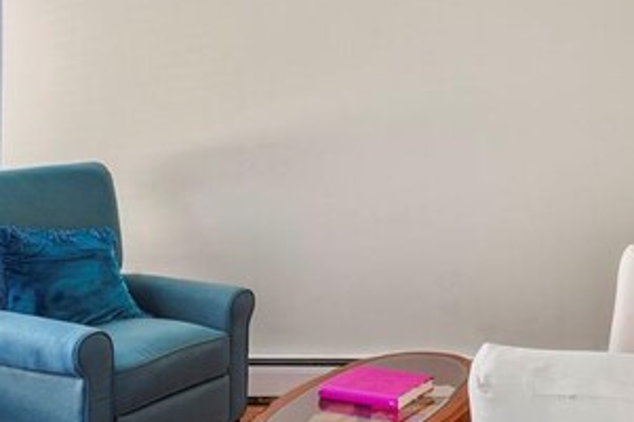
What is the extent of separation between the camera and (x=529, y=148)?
3317 mm

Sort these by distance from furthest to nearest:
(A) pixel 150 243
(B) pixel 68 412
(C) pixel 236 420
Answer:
(A) pixel 150 243 → (C) pixel 236 420 → (B) pixel 68 412

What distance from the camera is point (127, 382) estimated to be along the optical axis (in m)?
2.61

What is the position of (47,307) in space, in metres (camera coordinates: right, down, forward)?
(-0.87, 0.30, 2.92)

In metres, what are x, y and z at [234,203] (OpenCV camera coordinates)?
(-0.34, -0.04, 3.59)

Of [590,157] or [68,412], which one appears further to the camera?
[590,157]

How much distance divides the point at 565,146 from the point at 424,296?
2.85 feet

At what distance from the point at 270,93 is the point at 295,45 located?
0.23 metres

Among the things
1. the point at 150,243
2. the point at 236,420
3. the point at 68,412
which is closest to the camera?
the point at 68,412

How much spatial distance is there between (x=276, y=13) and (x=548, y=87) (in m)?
1.18

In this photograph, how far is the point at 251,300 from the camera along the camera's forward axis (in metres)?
3.07

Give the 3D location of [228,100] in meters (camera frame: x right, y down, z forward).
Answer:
(-0.36, -0.47, 3.54)

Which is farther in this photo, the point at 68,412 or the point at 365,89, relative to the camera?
the point at 365,89

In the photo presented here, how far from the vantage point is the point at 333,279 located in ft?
11.6

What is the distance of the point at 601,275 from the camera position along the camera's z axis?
332 centimetres

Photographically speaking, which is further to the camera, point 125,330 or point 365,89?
point 365,89

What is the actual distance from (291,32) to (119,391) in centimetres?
161

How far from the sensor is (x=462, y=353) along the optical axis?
3469 millimetres

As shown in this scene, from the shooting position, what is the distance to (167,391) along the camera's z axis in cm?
274

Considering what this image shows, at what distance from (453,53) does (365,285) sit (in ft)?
3.45

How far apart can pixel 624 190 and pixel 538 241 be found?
0.42 meters

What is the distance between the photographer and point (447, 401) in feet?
7.37

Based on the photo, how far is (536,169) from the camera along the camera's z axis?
10.9ft
